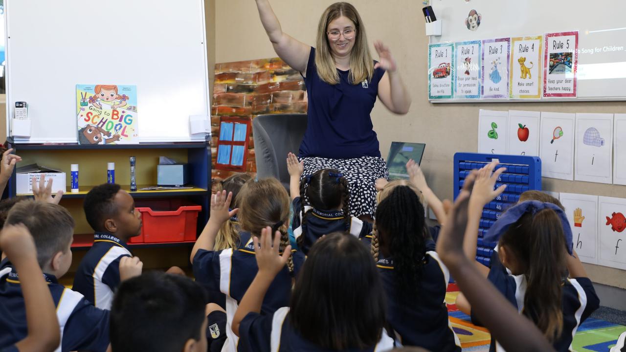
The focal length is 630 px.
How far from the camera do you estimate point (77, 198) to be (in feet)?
11.2

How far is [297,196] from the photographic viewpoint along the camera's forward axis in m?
2.59

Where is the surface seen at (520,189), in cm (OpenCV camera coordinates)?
(100, 6, 303)

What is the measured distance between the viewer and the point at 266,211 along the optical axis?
1.87 metres

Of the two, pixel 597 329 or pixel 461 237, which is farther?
pixel 597 329

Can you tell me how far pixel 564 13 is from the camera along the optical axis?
2951 millimetres

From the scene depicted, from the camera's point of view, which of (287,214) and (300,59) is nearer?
(287,214)

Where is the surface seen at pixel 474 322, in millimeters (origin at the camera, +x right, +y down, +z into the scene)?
(413, 375, 1604)

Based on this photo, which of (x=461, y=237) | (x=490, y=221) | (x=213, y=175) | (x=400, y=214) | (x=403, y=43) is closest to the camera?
(x=461, y=237)

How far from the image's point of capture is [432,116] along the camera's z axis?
12.2 ft

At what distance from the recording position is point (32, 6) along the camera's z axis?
3293 millimetres

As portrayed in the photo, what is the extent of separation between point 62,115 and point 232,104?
8.48ft

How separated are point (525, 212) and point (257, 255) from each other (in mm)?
635

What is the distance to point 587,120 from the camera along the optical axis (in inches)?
114

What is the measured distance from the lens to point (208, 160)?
3391mm

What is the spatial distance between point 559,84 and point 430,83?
854mm

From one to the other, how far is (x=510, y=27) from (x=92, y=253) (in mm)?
2349

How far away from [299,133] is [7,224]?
199cm

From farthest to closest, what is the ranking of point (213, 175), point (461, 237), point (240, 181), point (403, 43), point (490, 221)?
1. point (213, 175)
2. point (403, 43)
3. point (490, 221)
4. point (240, 181)
5. point (461, 237)

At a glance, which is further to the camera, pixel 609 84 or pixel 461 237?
pixel 609 84

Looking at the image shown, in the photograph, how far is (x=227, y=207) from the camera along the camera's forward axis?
1.92 meters

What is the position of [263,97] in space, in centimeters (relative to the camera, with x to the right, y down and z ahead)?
(-42, -67, 532)

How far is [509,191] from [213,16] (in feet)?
13.4
